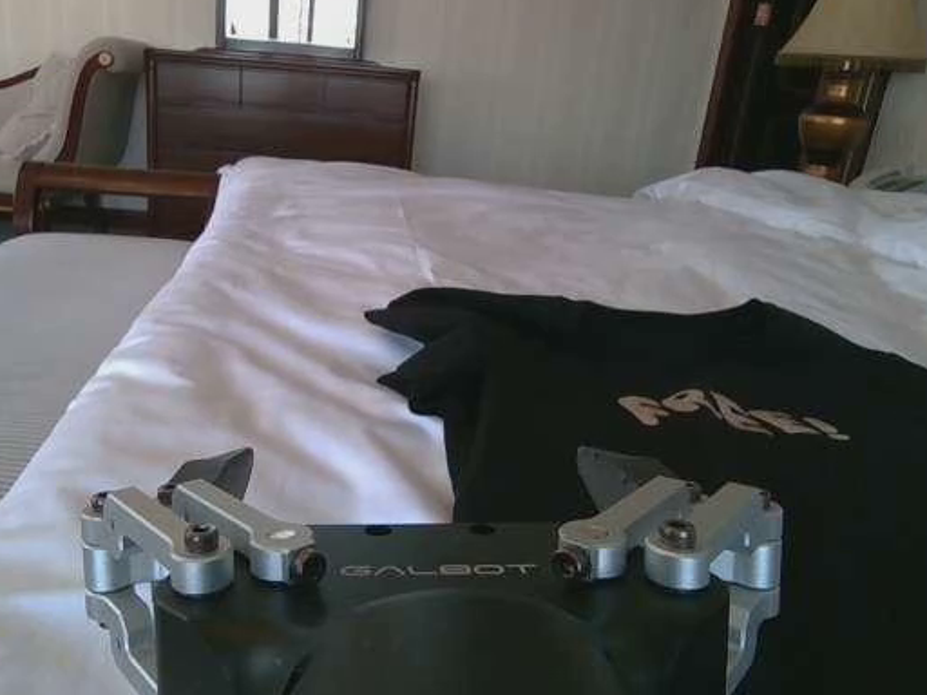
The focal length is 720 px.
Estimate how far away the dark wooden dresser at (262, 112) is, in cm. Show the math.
True size ≈ 112.2 cm
Edges: (149, 109), (413, 116)
Apparent size = √((413 - 149)² + (116 - 109)²) = 264 px
Depth = focal length × true size / apparent size = 720 × 112.2 / 264 = 306.0 cm
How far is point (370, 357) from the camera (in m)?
0.585
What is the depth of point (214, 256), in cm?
86.2
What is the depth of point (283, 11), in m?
3.339
